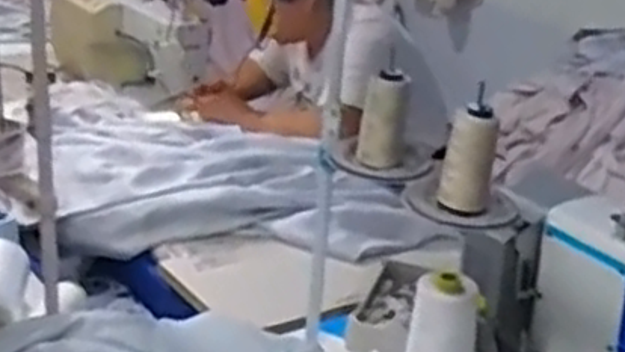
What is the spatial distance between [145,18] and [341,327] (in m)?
1.196

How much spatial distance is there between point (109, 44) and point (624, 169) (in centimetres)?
140.3

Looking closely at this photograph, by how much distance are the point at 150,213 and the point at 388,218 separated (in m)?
0.394

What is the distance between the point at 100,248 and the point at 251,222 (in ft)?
0.826

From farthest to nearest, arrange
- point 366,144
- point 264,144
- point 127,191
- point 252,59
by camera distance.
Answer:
point 252,59 > point 264,144 > point 127,191 > point 366,144

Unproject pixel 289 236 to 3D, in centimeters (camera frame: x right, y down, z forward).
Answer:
(-3.7, 9.7, 165.9)

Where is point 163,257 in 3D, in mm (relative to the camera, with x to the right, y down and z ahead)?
(-228, 125, 1608)

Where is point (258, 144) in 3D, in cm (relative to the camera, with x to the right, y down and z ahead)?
(-9.8, -6.0, 190.9)

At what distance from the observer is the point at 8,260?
4.663 feet

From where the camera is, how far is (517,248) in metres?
1.285

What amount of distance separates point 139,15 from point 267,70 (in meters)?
0.322

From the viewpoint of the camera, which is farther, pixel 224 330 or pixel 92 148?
pixel 92 148

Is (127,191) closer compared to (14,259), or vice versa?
(14,259)

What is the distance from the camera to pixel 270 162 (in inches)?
71.14

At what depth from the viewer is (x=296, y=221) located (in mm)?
1657

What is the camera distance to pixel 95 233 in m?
1.712

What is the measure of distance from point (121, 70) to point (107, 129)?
393 millimetres

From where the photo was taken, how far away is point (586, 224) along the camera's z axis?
4.183 feet

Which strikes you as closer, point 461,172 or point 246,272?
point 461,172

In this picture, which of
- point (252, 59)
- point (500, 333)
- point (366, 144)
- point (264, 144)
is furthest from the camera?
point (252, 59)

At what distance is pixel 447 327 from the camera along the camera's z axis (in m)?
1.208

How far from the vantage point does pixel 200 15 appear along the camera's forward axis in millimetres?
2166

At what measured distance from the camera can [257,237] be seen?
1.673 metres
